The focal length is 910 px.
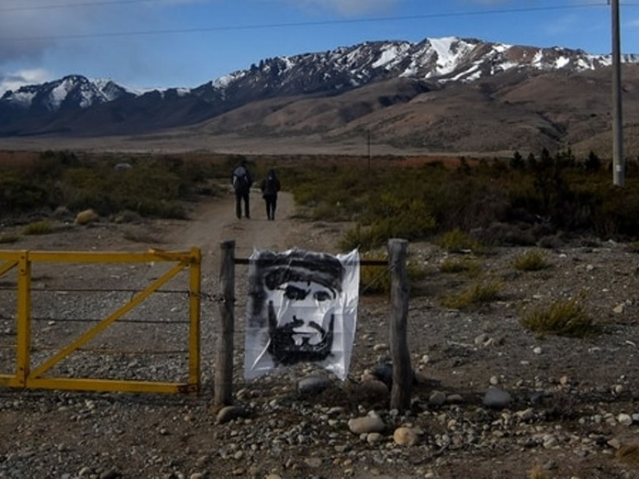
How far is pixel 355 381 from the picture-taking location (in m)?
7.78

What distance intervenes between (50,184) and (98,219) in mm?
6671

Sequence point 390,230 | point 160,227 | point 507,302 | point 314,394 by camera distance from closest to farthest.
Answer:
point 314,394, point 507,302, point 390,230, point 160,227

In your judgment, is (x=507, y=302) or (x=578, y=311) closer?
(x=578, y=311)

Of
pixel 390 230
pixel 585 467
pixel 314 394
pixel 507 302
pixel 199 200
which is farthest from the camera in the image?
pixel 199 200

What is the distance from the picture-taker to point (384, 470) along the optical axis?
6.20 meters

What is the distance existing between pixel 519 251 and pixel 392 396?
10024 millimetres

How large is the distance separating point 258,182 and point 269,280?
41.0 metres

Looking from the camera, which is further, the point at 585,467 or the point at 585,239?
the point at 585,239

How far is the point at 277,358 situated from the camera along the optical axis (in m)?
7.37

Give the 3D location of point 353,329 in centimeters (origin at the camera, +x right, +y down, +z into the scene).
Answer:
(27, 72, 729)

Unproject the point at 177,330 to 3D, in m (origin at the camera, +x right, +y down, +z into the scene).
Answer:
(-1.59, 1.03, 10.17)

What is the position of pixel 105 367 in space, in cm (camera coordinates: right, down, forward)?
(-202, 121, 851)

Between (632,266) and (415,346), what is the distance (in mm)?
6131

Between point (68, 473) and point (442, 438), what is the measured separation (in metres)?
2.69

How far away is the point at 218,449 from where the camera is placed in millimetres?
6579

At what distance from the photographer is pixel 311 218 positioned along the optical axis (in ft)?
79.2

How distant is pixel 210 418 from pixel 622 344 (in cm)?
464

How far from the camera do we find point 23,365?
24.7 ft

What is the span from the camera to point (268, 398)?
7.62 m

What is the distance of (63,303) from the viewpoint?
12317mm

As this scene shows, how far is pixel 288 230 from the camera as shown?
71.5 ft

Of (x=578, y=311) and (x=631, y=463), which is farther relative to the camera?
(x=578, y=311)
